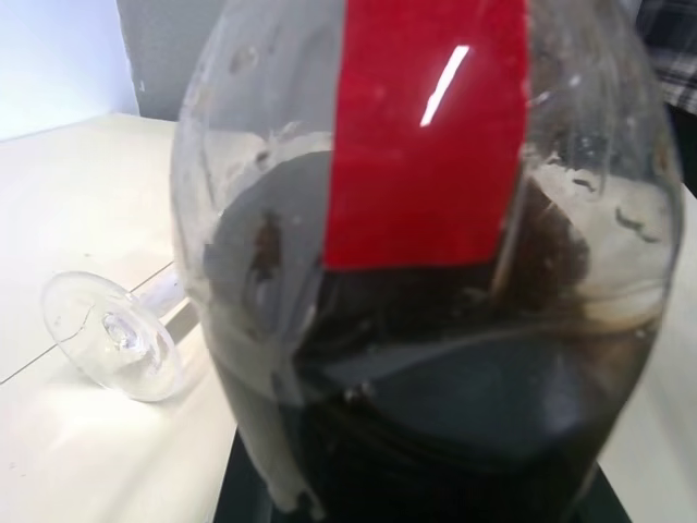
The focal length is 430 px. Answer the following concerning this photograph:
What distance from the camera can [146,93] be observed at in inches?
27.25

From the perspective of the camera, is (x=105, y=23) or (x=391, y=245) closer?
(x=391, y=245)

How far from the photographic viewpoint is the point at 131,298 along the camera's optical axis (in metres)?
0.182

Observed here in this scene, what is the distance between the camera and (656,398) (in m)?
0.218

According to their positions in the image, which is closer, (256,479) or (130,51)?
(256,479)

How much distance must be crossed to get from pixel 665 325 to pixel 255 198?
0.744 feet

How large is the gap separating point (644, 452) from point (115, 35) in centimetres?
79.4

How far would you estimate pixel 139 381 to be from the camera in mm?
213

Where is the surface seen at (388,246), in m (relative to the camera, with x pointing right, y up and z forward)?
(0.011, 0.005, 0.115)

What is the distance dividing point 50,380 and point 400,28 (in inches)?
9.01

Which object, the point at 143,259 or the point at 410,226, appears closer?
the point at 410,226

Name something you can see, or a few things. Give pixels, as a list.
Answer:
- red label strip (430, 132)

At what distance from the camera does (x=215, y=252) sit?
0.614 feet

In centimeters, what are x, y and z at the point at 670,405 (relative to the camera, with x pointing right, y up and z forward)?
(16.3, -7.2, 21.4)

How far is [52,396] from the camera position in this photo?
0.683ft

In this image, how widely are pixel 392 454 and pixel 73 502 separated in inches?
5.89

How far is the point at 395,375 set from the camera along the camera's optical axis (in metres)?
0.104

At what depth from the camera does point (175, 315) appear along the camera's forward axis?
0.255 m
